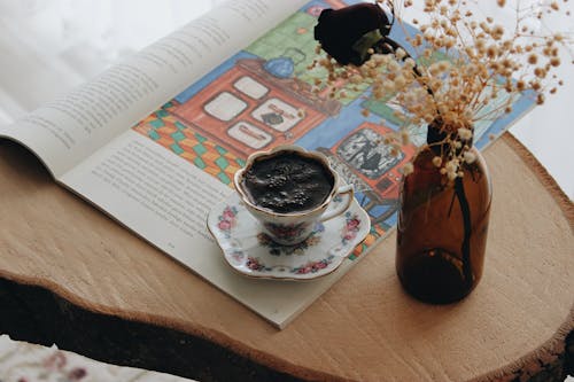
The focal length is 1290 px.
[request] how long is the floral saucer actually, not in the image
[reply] 10.6 cm
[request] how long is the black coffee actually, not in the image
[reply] 6.5 cm
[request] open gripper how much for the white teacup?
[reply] 7.1 cm
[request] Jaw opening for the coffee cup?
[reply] 7.1 cm
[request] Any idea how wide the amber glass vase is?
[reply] 6.1 cm
